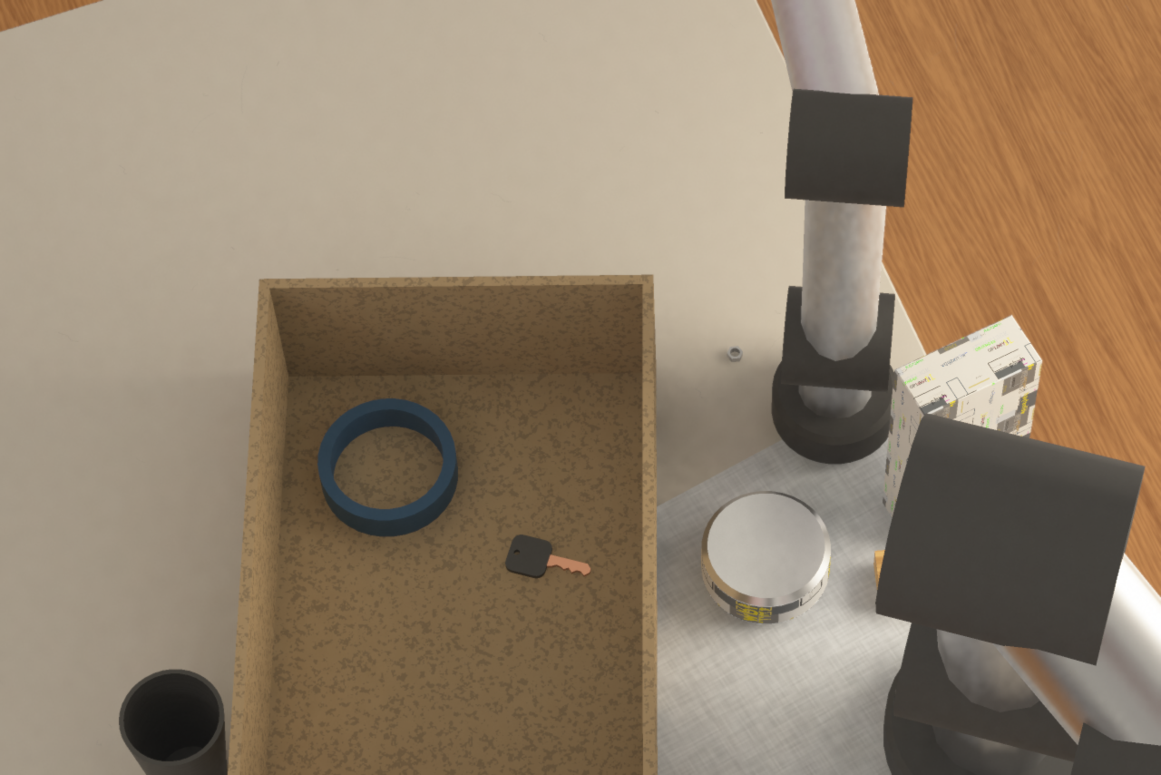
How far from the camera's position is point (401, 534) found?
2302 millimetres

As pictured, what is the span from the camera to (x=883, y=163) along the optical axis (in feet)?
6.496

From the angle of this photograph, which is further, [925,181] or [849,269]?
[925,181]

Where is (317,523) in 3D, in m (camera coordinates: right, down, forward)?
(-0.176, 0.091, 2.311)

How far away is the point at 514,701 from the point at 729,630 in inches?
5.90

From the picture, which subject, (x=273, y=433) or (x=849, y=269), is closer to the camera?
(x=849, y=269)

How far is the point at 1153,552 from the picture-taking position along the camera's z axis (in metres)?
3.201

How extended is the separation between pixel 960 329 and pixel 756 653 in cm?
112.5

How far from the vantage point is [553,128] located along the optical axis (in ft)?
8.090

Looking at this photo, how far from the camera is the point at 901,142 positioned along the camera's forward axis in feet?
6.489

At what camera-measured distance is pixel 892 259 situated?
3.369 metres

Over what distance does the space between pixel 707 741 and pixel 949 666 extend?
0.259 m

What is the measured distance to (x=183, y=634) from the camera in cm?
227.7

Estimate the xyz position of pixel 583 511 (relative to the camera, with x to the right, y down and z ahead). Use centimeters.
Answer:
(0.2, 8.3, 230.8)

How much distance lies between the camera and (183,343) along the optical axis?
238.8cm

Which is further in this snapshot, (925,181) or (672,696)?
(925,181)

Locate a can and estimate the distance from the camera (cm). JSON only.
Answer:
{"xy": [765, 557], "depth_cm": 225.1}

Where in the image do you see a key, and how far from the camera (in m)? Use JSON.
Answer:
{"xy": [538, 558], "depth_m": 2.288}

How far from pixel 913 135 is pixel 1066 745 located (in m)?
1.450
